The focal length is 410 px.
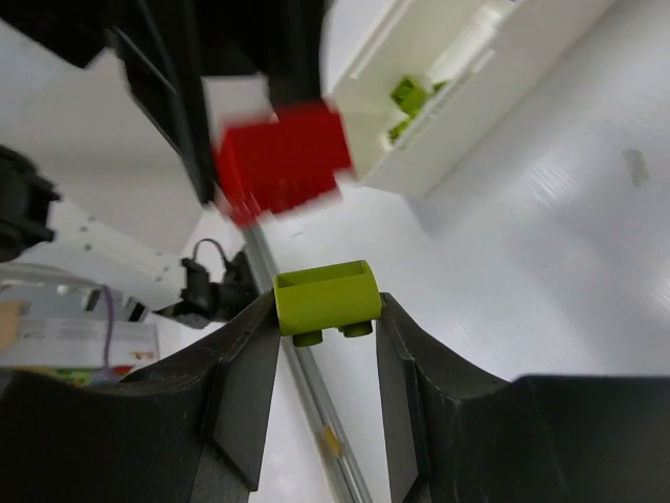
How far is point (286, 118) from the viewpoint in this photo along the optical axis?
0.106 metres

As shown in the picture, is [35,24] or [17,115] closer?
[35,24]

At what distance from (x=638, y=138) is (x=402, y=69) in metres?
0.255

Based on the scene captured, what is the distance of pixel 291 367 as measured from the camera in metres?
0.558

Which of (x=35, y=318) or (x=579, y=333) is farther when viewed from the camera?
(x=35, y=318)

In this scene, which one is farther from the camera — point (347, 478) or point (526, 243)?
point (347, 478)

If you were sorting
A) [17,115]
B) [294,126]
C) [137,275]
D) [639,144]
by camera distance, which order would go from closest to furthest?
[294,126]
[17,115]
[639,144]
[137,275]

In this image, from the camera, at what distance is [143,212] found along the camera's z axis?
817 mm

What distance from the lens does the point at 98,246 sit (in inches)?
17.33

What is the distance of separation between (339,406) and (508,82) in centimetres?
38.3

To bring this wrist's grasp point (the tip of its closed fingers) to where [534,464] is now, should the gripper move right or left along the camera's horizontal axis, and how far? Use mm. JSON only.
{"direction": "right", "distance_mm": 21}

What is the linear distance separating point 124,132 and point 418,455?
77.8cm

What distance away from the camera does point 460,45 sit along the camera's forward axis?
0.449 meters

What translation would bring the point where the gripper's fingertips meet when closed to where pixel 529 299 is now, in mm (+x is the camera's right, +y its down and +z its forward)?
(161, 23, 194)

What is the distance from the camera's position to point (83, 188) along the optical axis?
0.732 meters

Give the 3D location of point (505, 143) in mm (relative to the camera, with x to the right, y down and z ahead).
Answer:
(153, -100, 389)

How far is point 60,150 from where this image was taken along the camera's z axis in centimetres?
67.3

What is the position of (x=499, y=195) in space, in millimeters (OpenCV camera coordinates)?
(145, -49, 382)

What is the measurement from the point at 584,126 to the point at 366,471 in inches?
15.42

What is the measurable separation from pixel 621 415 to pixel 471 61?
0.342m

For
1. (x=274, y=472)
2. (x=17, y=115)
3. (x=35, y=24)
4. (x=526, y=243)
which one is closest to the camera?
(x=35, y=24)

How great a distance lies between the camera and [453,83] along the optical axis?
0.334 metres

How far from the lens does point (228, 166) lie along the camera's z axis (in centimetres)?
11.3

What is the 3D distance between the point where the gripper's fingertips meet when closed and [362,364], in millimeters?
340

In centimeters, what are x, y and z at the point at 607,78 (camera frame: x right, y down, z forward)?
(21.4, -13.9, 33.0)

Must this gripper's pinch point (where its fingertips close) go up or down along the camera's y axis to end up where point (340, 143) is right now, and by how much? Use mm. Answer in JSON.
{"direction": "up", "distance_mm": 47}

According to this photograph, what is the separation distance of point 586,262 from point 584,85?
0.152 m
